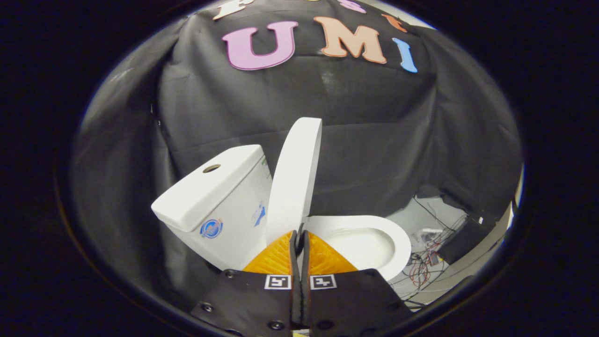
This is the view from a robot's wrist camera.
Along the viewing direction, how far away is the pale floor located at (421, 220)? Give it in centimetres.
81.8 cm from the camera.

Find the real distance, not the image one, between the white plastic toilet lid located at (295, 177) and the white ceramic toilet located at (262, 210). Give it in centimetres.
Somewhere around 33.2 cm.

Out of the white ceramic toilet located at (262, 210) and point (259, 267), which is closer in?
Point (259, 267).

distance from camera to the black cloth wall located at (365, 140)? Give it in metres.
Somewhere near 0.715 m.

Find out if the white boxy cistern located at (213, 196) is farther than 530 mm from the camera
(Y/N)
N

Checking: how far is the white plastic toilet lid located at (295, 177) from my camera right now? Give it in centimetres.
13.4 cm or so.

